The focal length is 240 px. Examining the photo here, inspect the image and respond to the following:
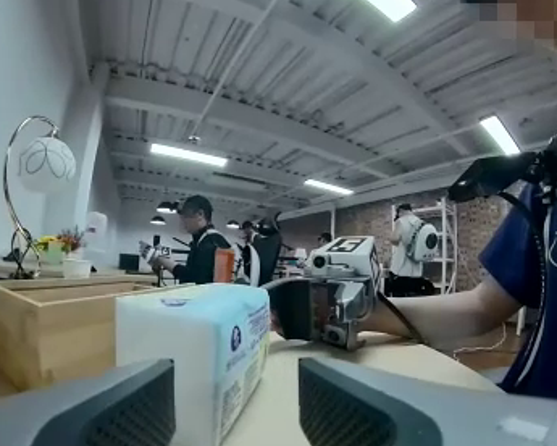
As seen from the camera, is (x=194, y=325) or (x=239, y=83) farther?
(x=239, y=83)

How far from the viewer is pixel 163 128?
11.801 ft

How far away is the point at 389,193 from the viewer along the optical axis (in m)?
4.60

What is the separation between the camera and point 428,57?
82.56 inches

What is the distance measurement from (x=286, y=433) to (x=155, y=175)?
16.674 feet

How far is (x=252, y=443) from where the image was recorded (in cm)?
12.6

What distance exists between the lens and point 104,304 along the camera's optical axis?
0.529ft

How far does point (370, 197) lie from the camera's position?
475.7cm

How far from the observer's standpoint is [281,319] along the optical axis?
0.33m

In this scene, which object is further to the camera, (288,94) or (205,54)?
(288,94)

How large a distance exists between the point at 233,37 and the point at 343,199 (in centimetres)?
360.0

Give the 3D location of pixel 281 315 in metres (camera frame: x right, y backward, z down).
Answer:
(0.007, -0.329, 0.130)

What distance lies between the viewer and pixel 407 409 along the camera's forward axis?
1.99 inches

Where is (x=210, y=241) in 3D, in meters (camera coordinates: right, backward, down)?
(-0.414, -1.449, 0.111)

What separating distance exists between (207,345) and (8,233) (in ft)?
7.02

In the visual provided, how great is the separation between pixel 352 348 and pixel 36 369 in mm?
358

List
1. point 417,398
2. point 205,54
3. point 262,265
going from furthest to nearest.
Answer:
point 205,54, point 262,265, point 417,398
